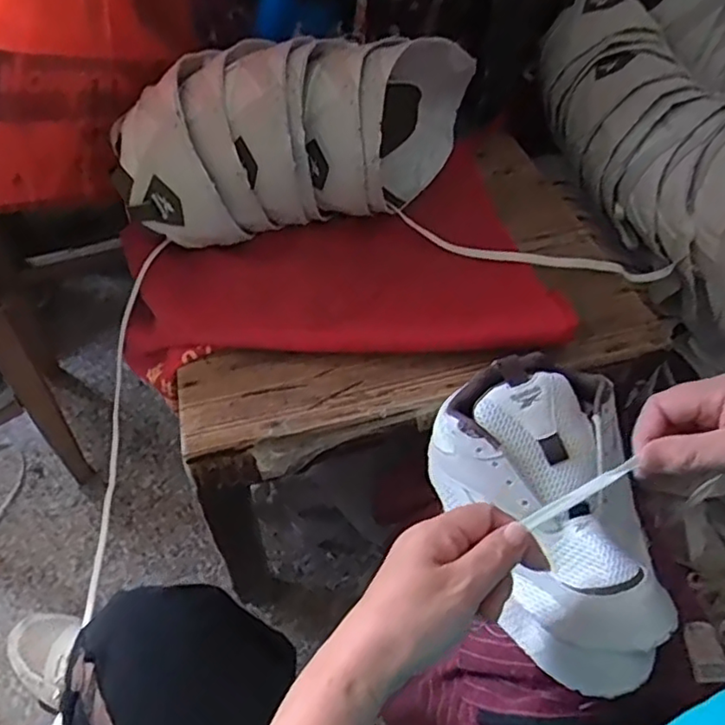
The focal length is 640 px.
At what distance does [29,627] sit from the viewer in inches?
31.50

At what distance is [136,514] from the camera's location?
916 mm

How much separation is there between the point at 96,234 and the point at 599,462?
79.4 centimetres

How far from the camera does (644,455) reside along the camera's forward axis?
395 mm

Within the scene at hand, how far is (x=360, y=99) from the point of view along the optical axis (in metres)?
0.511

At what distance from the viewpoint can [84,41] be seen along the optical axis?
477 mm

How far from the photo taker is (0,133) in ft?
1.579

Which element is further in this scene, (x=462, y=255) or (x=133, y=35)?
(x=462, y=255)

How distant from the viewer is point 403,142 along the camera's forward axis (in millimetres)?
646

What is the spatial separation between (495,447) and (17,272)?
704mm

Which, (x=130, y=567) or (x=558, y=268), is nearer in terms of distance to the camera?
(x=558, y=268)

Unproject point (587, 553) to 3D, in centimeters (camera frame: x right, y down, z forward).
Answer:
(15.1, 12.8, 42.8)

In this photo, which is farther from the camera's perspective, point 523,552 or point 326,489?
point 326,489

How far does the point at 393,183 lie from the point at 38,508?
699 mm

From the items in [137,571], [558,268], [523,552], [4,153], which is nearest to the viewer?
[523,552]

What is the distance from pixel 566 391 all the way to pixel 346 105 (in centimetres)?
28.5

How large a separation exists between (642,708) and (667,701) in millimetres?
18

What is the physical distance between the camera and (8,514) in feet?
3.040

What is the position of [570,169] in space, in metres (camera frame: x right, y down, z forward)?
(0.239, -0.222, 0.733)

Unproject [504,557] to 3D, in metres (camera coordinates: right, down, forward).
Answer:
(0.082, 0.112, 0.366)

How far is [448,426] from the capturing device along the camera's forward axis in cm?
47.0

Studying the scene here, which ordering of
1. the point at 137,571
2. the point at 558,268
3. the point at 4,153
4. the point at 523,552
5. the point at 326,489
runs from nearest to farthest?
the point at 523,552, the point at 4,153, the point at 558,268, the point at 326,489, the point at 137,571

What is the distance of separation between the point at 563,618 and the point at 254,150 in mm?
414
